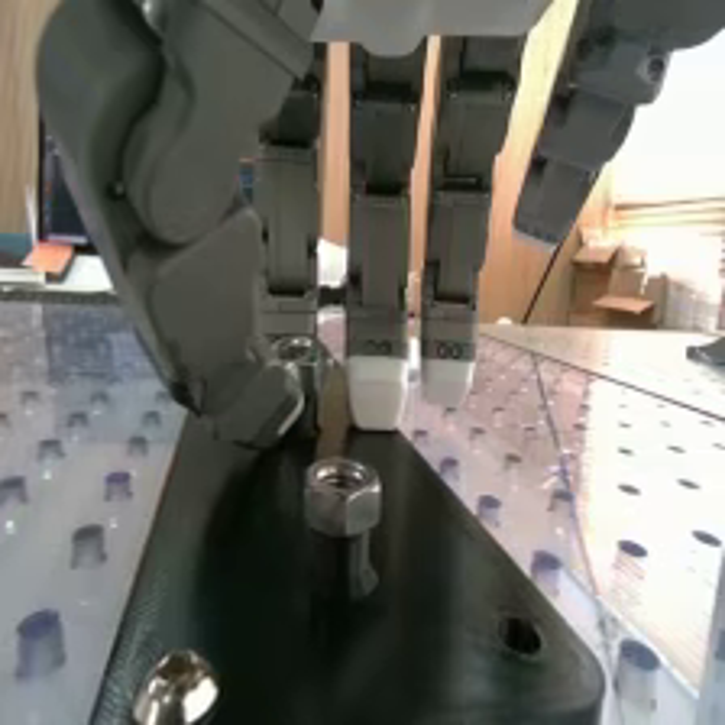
the larger-looking nut at (344,496) distance from viewpoint (metres): 0.071
the larger-looking nut at (344,496) aperture needed (metres): 0.012
